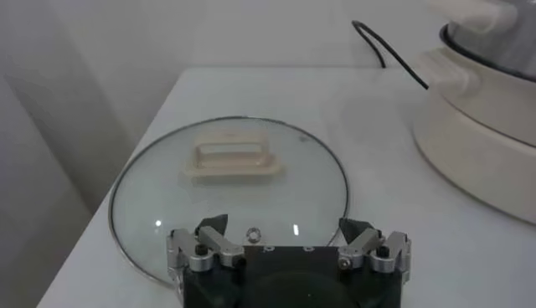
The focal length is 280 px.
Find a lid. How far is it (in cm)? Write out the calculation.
Position in the image: (243, 166)
Endpoints: (110, 222), (340, 164)
Size in the image = √((340 - 110)² + (222 - 164)²) = 237 px
True size ≈ 28.2 cm
Distance = focal length × true size / size in the image = 280 × 28.2 / 237 = 33.3 cm
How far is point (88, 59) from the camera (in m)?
0.61
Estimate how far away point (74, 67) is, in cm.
62.0
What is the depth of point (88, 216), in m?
0.72
